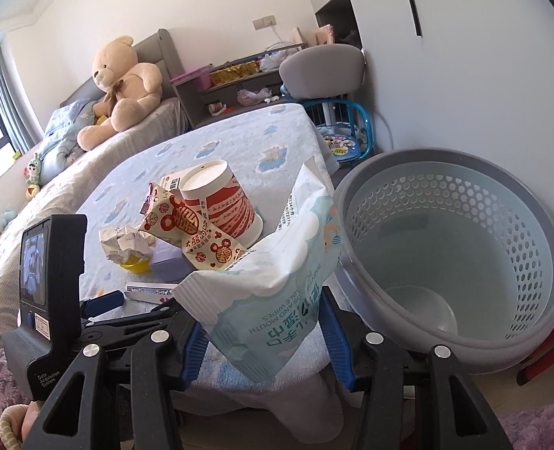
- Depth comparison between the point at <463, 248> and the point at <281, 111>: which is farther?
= point at <281, 111>
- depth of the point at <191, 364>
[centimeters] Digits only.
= 7.1
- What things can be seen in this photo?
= There is a crinkled plastic packet, a red and white paper cup, a crumpled patterned wrapper, a table with a cloth, a basket, a teddy bear, a bed, shelves and a black gripper.
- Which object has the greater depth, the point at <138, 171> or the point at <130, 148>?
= point at <130, 148>
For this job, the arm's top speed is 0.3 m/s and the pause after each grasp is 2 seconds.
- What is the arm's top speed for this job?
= The arm's top speed is 0.3 m/s.
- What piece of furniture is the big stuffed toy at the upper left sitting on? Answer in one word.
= Bed
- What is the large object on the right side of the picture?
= It is an empty grey basket with holes in its sides.
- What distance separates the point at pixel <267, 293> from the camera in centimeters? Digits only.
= 8.6
